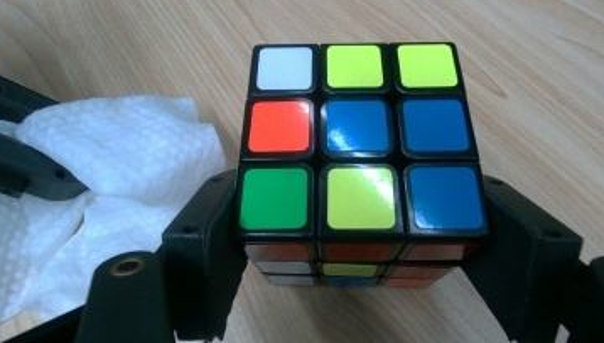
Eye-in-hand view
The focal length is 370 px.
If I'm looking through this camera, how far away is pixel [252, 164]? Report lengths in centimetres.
about 7.5 cm
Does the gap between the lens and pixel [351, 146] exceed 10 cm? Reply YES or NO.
NO
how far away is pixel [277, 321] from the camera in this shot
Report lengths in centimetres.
about 12.1 cm
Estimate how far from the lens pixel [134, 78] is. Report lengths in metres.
about 0.176 m
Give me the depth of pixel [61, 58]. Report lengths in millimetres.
about 186 mm
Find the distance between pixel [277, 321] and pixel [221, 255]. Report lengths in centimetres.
about 6.1 cm
